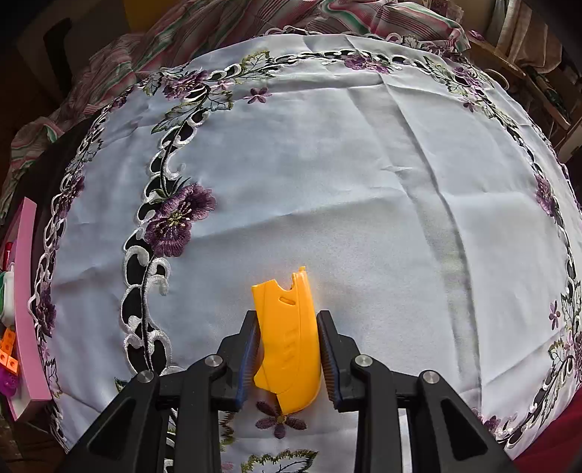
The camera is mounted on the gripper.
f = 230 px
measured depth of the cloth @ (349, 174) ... 6.1 in
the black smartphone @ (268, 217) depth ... No black smartphone visible
